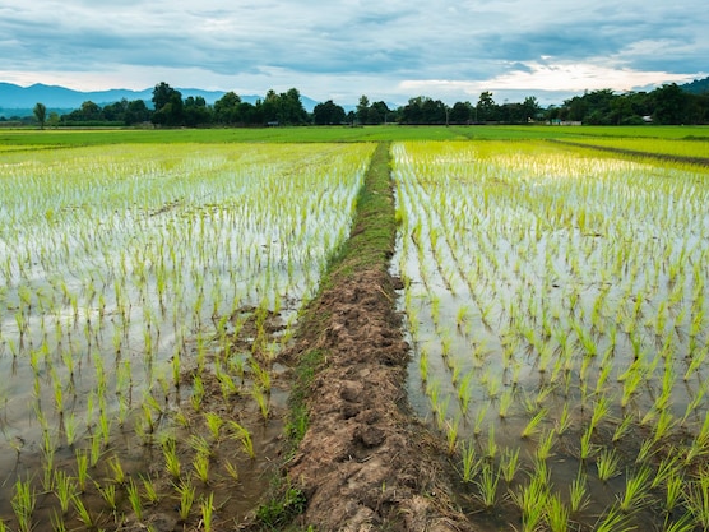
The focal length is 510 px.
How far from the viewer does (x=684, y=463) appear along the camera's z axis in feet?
7.31

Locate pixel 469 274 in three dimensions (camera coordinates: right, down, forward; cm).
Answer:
(111, 9, 493)

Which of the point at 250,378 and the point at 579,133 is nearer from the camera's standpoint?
the point at 250,378

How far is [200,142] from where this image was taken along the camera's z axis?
28565mm

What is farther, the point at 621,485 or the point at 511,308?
the point at 511,308

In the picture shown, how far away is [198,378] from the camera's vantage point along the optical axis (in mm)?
2893

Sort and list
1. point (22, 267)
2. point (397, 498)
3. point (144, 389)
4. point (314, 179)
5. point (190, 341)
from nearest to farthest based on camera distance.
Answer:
point (397, 498), point (144, 389), point (190, 341), point (22, 267), point (314, 179)

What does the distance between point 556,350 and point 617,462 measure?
1.18 m

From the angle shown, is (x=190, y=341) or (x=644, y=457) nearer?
(x=644, y=457)

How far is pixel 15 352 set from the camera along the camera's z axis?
333cm

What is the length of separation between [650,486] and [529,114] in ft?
220

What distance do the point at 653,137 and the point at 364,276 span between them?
25678 millimetres

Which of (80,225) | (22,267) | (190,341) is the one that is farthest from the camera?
(80,225)

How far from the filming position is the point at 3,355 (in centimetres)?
330

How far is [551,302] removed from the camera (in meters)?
4.19

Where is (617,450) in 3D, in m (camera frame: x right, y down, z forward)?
(1.21, 0.85, 2.35)

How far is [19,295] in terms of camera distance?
4277mm

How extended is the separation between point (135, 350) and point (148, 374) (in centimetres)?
38

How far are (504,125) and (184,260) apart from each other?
194 feet

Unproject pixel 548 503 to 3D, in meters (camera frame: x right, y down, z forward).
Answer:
(0.75, 0.91, 1.97)

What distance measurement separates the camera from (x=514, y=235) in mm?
6338

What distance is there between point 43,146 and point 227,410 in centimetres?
2764

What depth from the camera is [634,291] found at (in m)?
4.40
